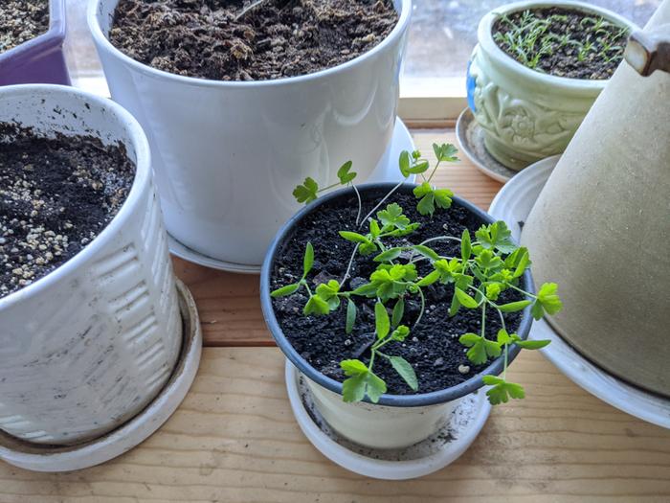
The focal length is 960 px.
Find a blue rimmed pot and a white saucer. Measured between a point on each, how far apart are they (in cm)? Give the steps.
Blue rimmed pot: at (390, 407), depth ≈ 46.3 cm
White saucer: at (376, 175), depth ≈ 60.3 cm
Gap across the image ≈ 12.2 cm
Depth gap = 60.3 - 46.3 = 14.0 cm
Total distance = sqrt(gap across the image^2 + depth gap^2) = sqrt(12.2^2 + 14.0^2) = 18.6 cm
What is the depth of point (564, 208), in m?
0.502
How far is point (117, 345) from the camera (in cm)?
47.2
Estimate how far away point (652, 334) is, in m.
0.480
